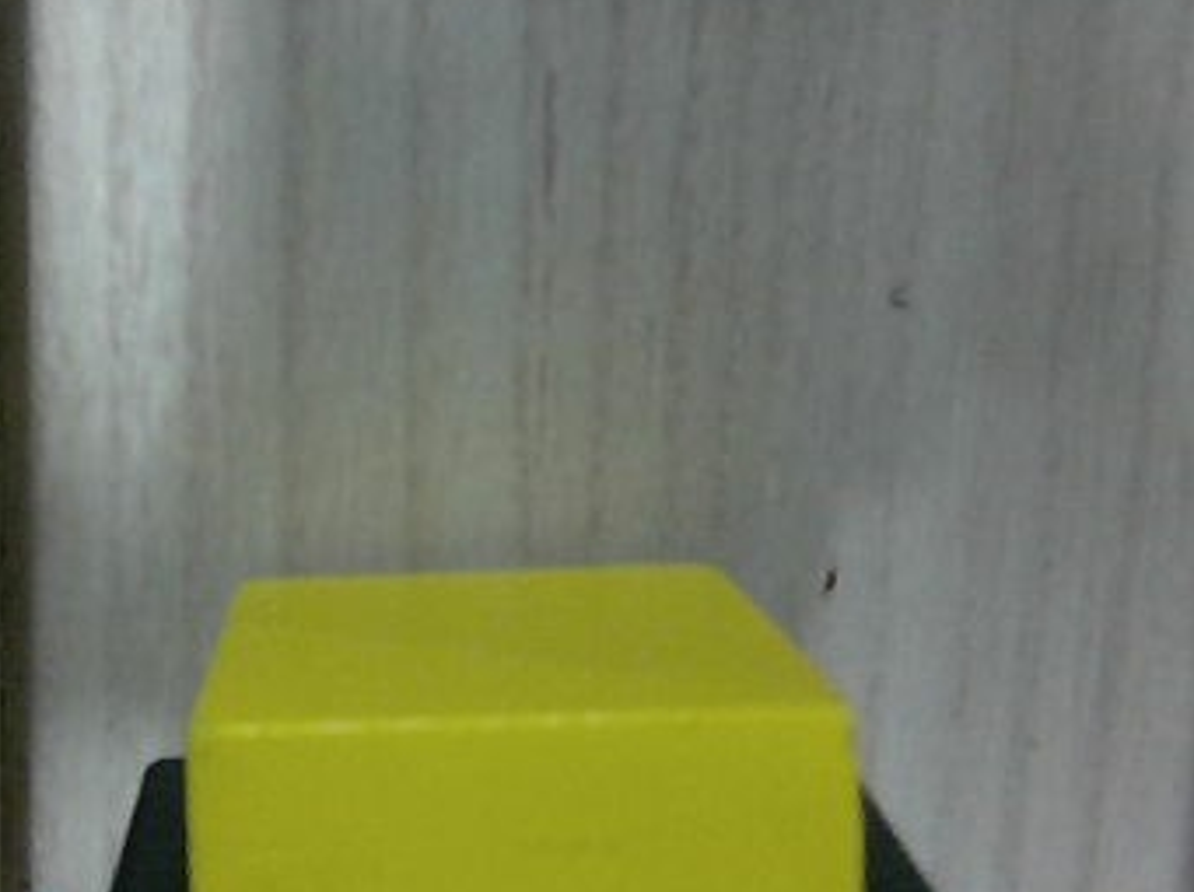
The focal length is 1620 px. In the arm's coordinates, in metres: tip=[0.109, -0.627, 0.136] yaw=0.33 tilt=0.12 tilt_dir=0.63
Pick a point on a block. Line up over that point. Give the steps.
Block: pixel (526, 820)
Spot straight below the gripper: (496, 847)
Error right in the picture: about -0.004 m
Error up in the picture: about 0.018 m
Picture right, in the arm's axes = (cos(yaw), sin(yaw)) = (cos(0.33), sin(0.33)) = (0.946, 0.324)
Picture up, in the arm's axes = (-sin(yaw), cos(yaw)) = (-0.324, 0.946)
Move = error right * picture right + error up * picture up = -0.004 * (0.946, 0.324) + 0.018 * (-0.324, 0.946) = (-0.010, 0.016) m
Target = tip + move = (0.109, -0.627) + (-0.010, 0.016) = (0.099, -0.611) m
Length of the move = sqrt((-0.010)^2 + 0.016^2) = 0.019 m
Lined up already (within 0.02 m)? 0.019 < 0.02, so yes
